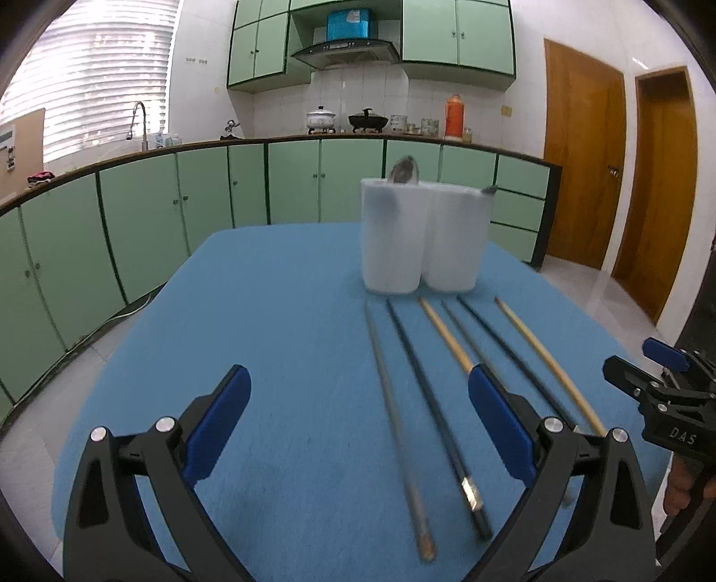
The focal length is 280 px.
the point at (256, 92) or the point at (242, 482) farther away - The point at (256, 92).
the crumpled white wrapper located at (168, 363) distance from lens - No crumpled white wrapper visible.
